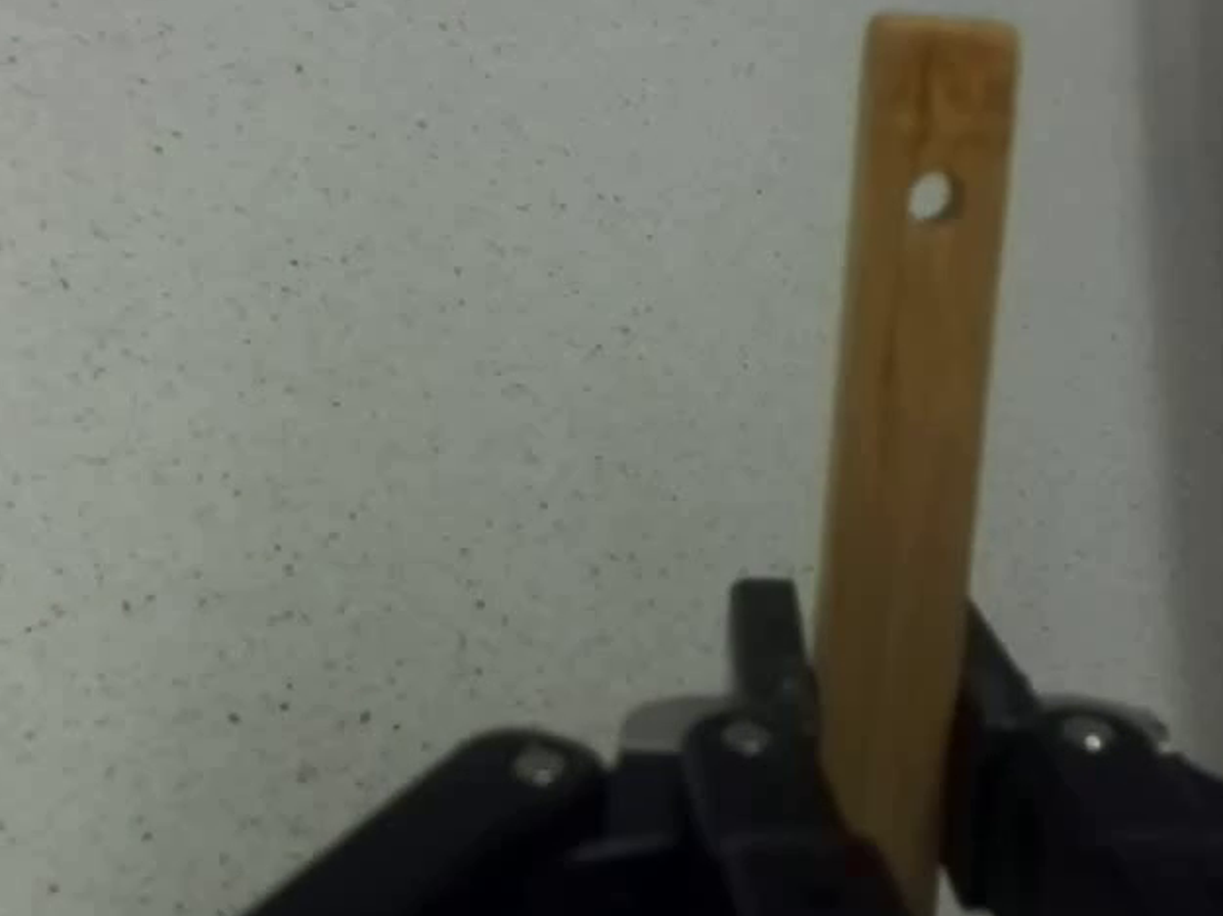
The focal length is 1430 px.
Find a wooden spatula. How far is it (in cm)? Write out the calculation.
Position in the image: (916, 388)
Endpoints: (828, 465), (978, 478)
Size in pixels = √((978 - 828)² + (478 - 465)²) = 151 px
True size ≈ 1.4 cm
Distance = focal length × true size / size in pixels = 1430 × 1.4 / 151 = 13.3 cm
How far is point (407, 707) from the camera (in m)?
0.30
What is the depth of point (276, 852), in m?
0.27
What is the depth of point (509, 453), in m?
0.34
